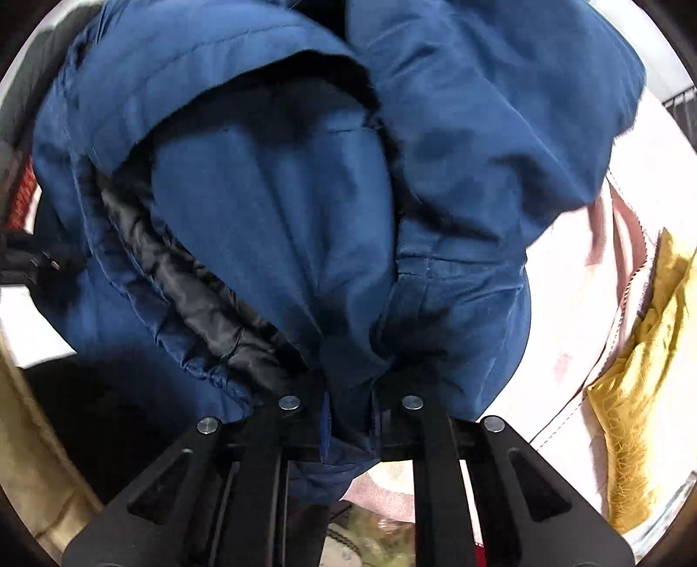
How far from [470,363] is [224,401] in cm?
12.9

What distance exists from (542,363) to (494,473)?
215mm

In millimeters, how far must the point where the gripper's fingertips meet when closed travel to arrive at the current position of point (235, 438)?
78

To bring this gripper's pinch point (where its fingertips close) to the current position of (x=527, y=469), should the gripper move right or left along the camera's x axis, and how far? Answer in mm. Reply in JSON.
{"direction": "right", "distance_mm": 40}

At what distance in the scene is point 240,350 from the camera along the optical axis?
4.98 inches

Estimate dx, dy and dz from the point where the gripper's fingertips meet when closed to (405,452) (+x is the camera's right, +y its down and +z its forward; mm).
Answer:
(13, 4, -73)

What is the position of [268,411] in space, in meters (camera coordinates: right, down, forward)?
(-0.021, 0.034, 0.066)

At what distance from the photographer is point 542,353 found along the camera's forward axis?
0.637 ft

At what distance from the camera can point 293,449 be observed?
0.055 meters

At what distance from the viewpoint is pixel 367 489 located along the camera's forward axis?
217 mm

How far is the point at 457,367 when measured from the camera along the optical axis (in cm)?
8.1

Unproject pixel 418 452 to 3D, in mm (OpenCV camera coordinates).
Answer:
(17, 39, 53)

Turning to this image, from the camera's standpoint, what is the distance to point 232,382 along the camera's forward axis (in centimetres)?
12.3

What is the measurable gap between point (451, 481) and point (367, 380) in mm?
48

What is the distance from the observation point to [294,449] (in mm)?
55

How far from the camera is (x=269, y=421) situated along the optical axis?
0.199ft

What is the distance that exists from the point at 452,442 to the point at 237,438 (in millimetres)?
54

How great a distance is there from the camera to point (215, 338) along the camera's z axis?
0.413ft

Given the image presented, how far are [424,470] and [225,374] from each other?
11.3cm

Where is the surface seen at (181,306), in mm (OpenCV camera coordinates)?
(-91, 11, 127)
